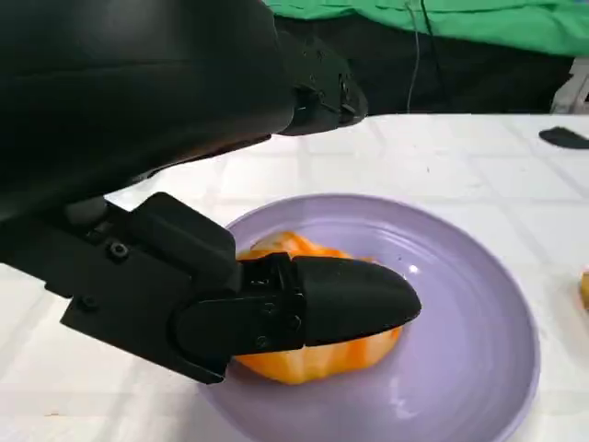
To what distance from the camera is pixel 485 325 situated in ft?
0.701

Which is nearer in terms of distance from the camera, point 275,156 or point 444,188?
point 444,188

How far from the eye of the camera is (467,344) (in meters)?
0.208

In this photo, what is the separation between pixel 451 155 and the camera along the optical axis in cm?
40.9

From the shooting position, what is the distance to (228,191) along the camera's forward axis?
1.144 ft

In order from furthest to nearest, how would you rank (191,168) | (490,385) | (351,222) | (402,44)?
(402,44) → (191,168) → (351,222) → (490,385)

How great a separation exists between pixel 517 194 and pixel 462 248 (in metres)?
0.141

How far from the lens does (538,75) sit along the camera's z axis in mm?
655

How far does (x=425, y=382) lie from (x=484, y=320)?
5.6 centimetres

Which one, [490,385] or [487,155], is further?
[487,155]

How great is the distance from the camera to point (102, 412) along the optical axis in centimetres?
18.1

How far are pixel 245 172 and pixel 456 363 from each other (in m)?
0.262

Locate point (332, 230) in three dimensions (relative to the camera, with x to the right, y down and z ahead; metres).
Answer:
(0.026, 0.006, 0.281)

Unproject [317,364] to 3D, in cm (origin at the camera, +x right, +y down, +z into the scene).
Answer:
(0.9, 7.0, 17.7)

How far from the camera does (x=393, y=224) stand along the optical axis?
0.913 ft

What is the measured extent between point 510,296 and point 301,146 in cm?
27.6

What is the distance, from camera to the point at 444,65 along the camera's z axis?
0.647 meters

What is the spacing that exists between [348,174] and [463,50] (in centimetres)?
43.0

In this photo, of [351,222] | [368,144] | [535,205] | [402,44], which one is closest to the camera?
[351,222]

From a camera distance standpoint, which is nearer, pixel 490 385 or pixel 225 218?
pixel 490 385

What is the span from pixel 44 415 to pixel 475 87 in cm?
75.5

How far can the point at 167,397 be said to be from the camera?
188 millimetres

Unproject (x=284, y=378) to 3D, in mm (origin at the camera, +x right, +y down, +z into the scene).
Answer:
(-7, 76, 176)
